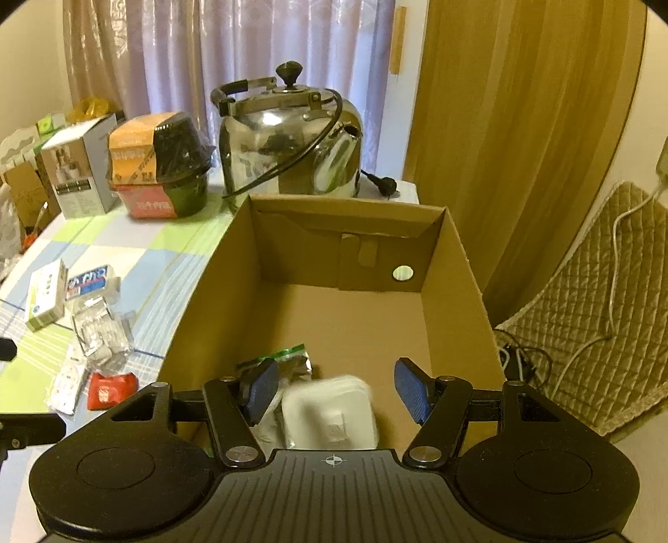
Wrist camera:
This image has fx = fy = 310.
Need to know the nearer one: the spot at (401, 53) or the spot at (300, 296). Reply in plain English. Answer: It's the spot at (300, 296).
depth of the spot at (564, 296)
Reply in plain English. Answer: About 57.9cm.
Which of the spot at (345, 254) and the spot at (277, 64) is at the greater distance from the camera? Reply in plain English. Answer: The spot at (277, 64).
Is the camera closer to the spot at (566, 165) than to the spot at (385, 420)? Answer: no
what's the real distance the spot at (277, 64) to the spot at (345, 254)
Reply in plain English. Answer: approx 127.4cm
need distance the spot at (564, 296) to the spot at (300, 296)
Reply in plain English. Answer: 60.6cm or so.
